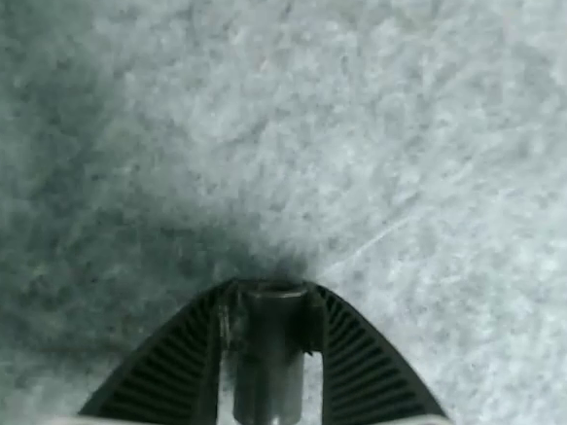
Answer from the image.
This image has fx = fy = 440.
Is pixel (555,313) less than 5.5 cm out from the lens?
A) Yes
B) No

B)

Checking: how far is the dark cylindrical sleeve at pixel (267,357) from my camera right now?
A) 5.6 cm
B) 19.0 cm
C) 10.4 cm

C)

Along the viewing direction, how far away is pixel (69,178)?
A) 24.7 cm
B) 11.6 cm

B)

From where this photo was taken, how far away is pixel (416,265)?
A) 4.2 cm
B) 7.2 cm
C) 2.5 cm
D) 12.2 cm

D)

